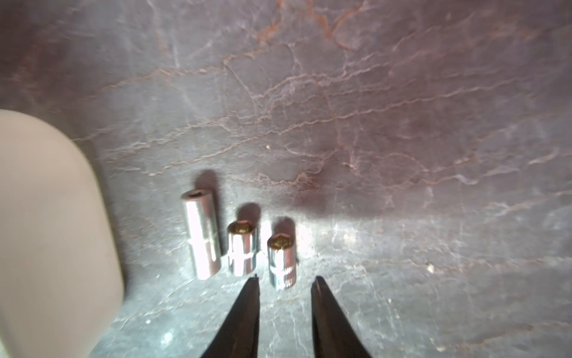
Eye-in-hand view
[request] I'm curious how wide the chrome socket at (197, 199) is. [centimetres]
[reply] Around 1.5 centimeters.
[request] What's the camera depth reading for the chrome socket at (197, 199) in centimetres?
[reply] Around 10.7 centimeters.
